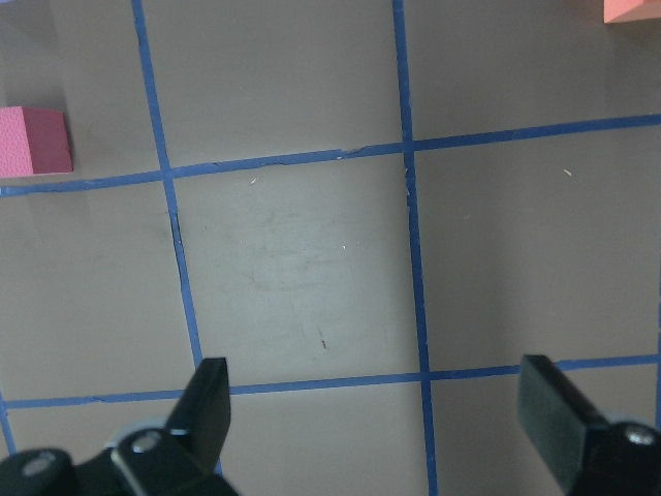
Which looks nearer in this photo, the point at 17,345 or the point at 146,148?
the point at 146,148

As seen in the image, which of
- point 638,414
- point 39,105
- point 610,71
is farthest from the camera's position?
point 638,414

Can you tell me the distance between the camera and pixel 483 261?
482 mm

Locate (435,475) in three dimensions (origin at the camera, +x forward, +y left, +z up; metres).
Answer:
(0.536, -0.107, -0.255)

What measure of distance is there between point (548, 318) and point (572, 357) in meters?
0.050

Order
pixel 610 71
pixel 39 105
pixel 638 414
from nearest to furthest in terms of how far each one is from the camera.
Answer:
pixel 610 71
pixel 39 105
pixel 638 414

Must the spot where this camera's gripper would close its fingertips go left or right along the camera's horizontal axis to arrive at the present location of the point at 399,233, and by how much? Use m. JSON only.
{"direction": "right", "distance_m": 0.048}

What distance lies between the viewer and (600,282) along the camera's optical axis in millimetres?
479

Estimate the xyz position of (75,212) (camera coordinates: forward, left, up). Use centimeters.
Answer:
(49.7, 27.1, 3.5)

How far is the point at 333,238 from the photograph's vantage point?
1.596 ft

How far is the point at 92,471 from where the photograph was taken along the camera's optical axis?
0.321ft

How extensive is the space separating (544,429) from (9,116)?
481 millimetres

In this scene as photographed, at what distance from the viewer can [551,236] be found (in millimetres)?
472

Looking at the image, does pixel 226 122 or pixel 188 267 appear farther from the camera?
pixel 188 267

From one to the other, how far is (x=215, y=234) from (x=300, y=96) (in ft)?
0.528

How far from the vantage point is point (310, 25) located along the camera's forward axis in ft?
1.460

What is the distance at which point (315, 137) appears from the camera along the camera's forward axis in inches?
18.36

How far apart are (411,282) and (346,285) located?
0.217 ft

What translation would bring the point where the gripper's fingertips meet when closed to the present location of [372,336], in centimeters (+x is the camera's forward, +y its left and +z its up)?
(34.7, -2.3, -5.6)

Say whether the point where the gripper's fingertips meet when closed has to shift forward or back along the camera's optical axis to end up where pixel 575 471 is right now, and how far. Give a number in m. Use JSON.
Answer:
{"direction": "back", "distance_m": 0.061}

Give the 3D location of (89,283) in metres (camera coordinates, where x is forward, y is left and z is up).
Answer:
(0.513, 0.265, -0.040)

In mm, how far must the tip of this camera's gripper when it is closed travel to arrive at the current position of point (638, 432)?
79

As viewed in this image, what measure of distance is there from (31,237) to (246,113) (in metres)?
0.265

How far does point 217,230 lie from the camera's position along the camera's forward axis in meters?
0.492

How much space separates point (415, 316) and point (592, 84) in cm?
27.5

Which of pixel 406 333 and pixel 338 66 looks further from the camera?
pixel 406 333

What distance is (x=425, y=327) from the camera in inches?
19.70
